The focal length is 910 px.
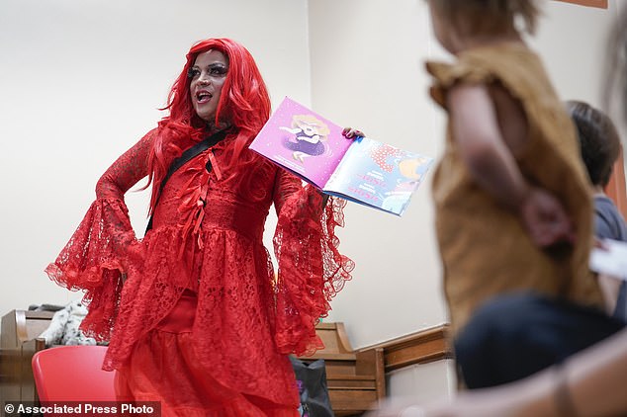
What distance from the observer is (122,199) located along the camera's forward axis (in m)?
2.73

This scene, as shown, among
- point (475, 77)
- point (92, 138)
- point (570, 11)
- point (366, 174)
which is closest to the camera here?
point (475, 77)

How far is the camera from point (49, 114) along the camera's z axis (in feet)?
15.2

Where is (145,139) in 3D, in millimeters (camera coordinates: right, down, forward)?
(-503, -206, 2719)

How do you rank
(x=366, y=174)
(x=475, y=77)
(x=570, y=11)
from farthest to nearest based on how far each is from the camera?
(x=570, y=11), (x=366, y=174), (x=475, y=77)

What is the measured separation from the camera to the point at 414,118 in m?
4.12

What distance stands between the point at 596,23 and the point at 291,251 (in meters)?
1.90

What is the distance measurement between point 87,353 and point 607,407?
2.38 metres

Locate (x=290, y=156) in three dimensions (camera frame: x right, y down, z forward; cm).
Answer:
(-6, -14, 238)

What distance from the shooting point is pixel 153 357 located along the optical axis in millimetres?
2410

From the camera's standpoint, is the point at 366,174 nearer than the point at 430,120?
Yes

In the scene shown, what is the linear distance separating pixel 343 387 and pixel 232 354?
1.77 meters

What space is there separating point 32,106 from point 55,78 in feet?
0.64

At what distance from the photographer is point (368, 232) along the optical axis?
14.7ft

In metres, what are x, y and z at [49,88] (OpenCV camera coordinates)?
(-1.36, -0.62, 4.67)

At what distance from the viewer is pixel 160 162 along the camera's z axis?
2.59m

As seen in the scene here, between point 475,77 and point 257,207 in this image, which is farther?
point 257,207

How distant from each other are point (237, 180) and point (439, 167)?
60.0 inches

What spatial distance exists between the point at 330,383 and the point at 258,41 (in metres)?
2.08

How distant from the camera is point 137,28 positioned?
4.93m

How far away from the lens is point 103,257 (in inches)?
105

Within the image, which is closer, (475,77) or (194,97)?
(475,77)

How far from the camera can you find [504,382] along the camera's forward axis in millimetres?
853
